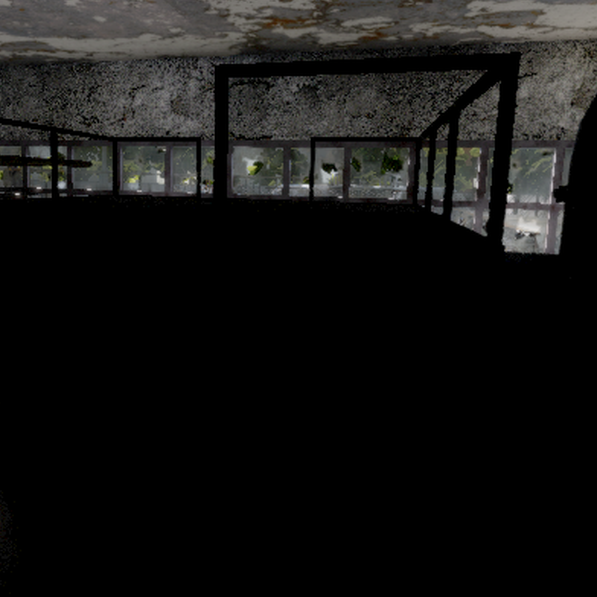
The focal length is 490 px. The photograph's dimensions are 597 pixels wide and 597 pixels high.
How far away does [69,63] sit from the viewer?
1044 cm

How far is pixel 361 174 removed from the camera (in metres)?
45.5

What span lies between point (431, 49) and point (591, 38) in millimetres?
2712

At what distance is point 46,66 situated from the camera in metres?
10.5

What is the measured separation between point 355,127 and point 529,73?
129 inches

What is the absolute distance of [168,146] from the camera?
419 inches

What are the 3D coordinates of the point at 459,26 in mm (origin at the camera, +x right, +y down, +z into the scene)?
(2712, -4710, 8276)

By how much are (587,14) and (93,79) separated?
9696 millimetres

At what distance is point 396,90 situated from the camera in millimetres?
9741

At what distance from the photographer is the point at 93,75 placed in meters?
10.4

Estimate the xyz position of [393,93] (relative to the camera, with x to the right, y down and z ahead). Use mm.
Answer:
(1882, -4210, 9764)

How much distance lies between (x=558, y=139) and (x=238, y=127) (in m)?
6.25

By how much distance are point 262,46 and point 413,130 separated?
348 centimetres

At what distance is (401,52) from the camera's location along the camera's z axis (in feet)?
31.3

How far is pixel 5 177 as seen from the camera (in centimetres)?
4096

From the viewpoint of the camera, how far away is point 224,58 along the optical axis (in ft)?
32.8

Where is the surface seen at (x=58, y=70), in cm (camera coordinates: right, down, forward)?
(-577, -551, 1051)
